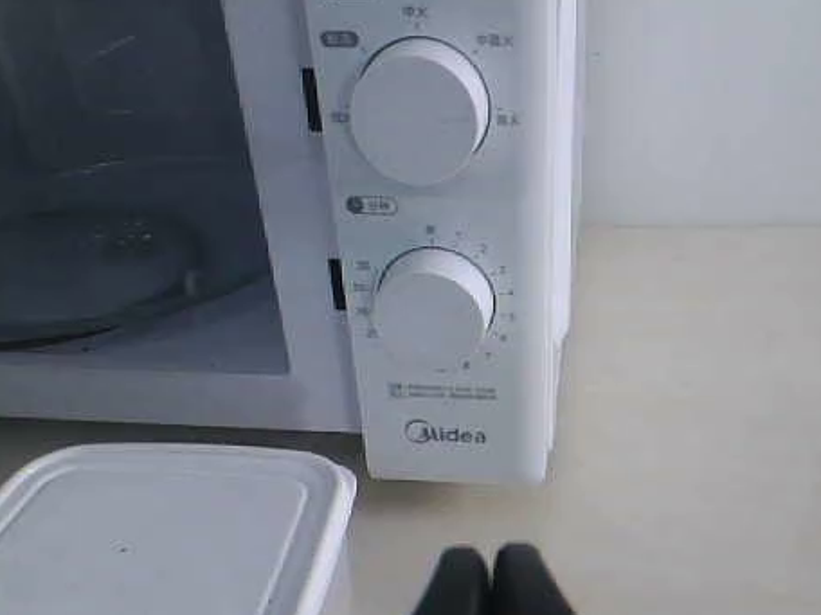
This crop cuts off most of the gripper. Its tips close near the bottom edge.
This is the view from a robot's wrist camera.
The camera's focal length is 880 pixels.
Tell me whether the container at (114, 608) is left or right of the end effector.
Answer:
left
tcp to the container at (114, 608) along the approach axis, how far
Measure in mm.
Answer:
148
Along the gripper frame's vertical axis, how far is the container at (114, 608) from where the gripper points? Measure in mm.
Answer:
104 down
